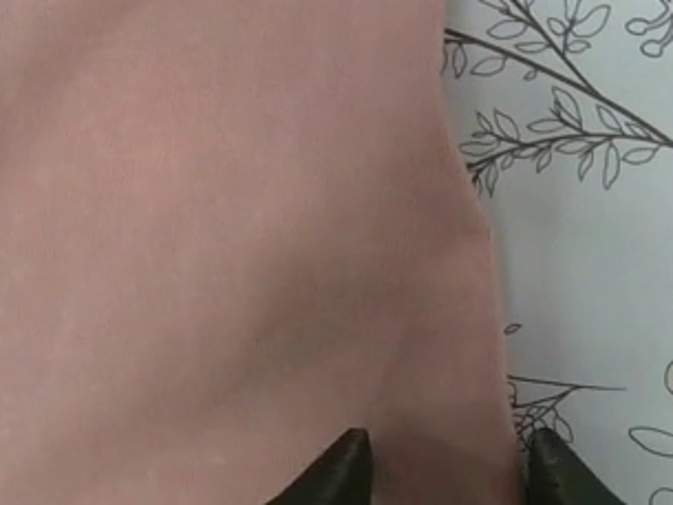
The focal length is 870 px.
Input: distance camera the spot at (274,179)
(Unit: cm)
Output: Around 15.2 cm
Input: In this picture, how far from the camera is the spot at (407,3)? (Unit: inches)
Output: Around 5.8 in
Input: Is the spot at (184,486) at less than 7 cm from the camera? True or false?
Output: False
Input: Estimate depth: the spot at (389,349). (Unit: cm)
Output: Around 14.9 cm
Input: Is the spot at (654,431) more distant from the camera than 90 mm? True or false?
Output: True
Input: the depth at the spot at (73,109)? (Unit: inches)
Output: Around 6.4 in
